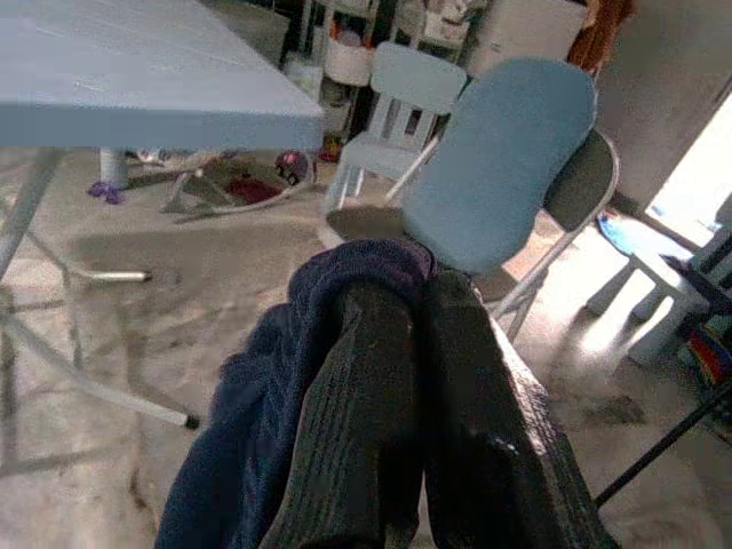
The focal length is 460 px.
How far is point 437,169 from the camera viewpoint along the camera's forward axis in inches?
39.26

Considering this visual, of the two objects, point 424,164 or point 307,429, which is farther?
point 424,164

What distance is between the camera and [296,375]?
0.088 metres

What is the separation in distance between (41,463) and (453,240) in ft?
2.819

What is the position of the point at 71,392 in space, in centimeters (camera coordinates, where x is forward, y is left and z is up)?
(92.6, 58.5, -24.7)

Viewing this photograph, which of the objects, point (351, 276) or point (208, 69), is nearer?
point (351, 276)

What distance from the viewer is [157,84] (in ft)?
1.562

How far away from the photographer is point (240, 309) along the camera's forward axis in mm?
1218

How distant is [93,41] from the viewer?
541 millimetres

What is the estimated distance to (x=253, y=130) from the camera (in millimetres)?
479

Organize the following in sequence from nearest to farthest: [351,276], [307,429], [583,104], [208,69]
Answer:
[307,429]
[351,276]
[208,69]
[583,104]

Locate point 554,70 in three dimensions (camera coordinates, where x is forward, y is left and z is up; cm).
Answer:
(88.8, -36.2, 38.0)

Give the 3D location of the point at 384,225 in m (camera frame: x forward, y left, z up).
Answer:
(1.007, -0.042, 0.093)

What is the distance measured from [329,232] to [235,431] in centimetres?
85.0

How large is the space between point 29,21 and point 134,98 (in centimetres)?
24.9

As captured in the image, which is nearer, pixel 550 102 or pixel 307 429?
pixel 307 429

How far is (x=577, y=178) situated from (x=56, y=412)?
1.089 meters

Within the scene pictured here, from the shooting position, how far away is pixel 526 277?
873 millimetres

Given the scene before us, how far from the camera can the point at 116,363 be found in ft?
3.280

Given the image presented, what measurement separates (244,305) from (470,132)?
711 mm

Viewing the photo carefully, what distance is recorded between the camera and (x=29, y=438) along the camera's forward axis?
0.843 m

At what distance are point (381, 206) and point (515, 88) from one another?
36.9cm

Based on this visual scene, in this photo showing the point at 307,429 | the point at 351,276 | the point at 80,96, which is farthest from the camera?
the point at 80,96
